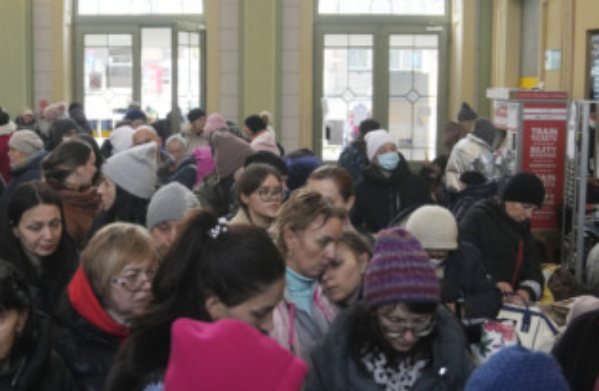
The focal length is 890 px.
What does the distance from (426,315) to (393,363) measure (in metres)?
0.15

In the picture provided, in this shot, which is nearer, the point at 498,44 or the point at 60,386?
the point at 60,386

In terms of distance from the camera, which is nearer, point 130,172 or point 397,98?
point 130,172

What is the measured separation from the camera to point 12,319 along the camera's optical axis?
209 centimetres

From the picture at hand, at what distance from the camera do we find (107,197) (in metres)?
4.43

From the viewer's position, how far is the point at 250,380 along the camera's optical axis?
5.05 feet

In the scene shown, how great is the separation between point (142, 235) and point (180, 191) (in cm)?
114

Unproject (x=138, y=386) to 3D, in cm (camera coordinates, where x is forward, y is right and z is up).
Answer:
(193, -35, -42)

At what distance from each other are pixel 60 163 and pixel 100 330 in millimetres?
1779

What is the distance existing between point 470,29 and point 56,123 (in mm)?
6336

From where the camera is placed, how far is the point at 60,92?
11535mm

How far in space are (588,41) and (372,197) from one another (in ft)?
11.9

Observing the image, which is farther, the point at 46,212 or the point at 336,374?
the point at 46,212

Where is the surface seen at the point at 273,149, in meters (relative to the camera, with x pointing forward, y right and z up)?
(6.37, -0.19, 0.33)

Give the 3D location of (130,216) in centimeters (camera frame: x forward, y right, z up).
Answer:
(468, -90, -11)

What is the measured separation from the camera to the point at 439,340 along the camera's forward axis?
95.7 inches

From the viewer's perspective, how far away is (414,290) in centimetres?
233

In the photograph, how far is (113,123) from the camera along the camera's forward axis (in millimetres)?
11871

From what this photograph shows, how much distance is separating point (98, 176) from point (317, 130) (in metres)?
7.74

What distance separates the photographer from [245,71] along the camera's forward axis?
11.6m

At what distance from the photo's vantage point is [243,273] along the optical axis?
213cm

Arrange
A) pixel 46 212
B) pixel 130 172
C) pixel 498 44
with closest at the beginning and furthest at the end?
pixel 46 212 < pixel 130 172 < pixel 498 44

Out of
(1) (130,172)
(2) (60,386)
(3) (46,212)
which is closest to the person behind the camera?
(2) (60,386)
